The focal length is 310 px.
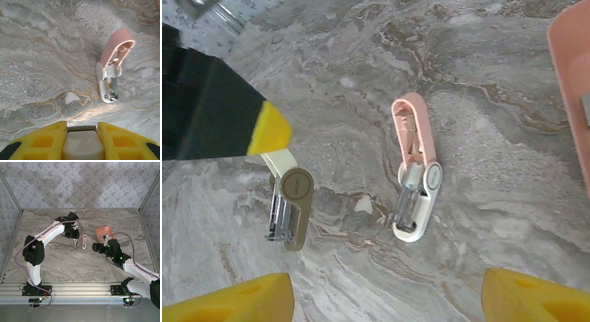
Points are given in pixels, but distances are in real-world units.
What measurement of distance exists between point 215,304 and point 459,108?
251 mm

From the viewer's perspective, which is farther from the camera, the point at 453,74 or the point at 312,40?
the point at 312,40

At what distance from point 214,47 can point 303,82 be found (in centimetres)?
43.8

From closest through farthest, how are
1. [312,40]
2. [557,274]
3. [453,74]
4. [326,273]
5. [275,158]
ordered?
[557,274]
[275,158]
[326,273]
[453,74]
[312,40]

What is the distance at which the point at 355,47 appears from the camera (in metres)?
0.429

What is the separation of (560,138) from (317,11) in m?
0.476

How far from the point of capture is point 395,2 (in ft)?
1.381

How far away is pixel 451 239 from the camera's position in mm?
231

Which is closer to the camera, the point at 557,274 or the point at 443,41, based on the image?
the point at 557,274

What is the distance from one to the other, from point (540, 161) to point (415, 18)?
24.5 centimetres

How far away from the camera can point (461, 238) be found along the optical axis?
22.7cm

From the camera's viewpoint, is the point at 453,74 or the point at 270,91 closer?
the point at 453,74

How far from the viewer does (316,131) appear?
1.286 ft

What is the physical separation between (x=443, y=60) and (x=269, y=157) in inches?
8.04

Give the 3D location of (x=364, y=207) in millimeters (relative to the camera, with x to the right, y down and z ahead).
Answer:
(-11, 44, 293)

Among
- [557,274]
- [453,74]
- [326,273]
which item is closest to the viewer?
[557,274]

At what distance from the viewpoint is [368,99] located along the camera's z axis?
0.361m

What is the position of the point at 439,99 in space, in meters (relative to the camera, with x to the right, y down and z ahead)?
(0.062, -0.059, 0.300)

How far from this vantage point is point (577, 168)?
20.3 cm

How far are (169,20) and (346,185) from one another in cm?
64.7

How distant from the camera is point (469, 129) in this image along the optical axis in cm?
26.5

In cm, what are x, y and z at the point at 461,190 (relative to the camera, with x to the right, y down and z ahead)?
(6.7, 2.3, 24.5)

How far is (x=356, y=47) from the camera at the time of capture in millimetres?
426
